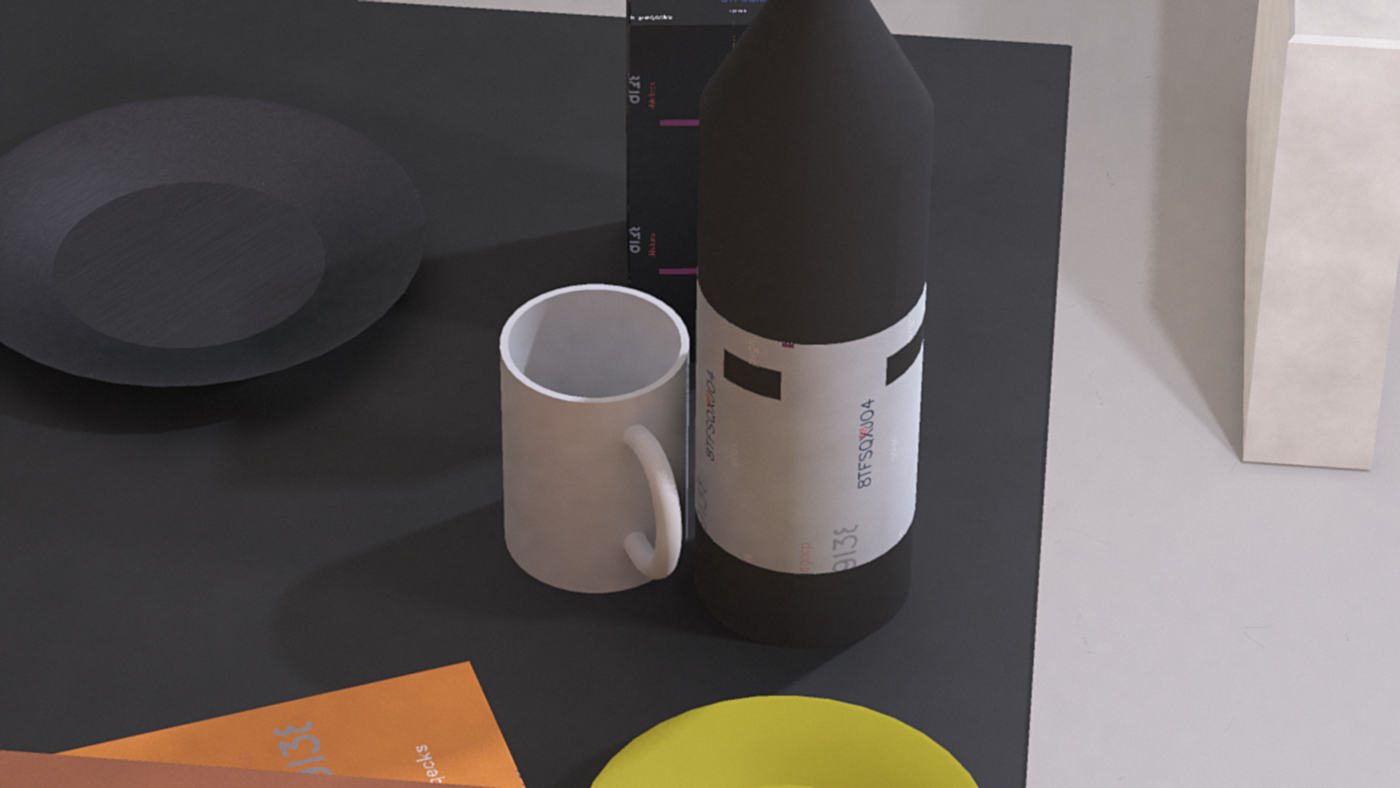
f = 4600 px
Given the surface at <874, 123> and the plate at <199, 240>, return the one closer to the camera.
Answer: the surface at <874, 123>
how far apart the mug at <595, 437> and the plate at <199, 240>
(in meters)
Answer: approximately 0.30 metres
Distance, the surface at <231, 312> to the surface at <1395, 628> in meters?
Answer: approximately 1.32 metres
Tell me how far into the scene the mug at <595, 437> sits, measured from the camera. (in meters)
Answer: approximately 1.80 metres
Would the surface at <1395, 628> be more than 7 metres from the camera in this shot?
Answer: nope
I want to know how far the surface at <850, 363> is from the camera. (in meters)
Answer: approximately 1.74 metres
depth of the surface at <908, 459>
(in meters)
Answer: approximately 1.80 metres
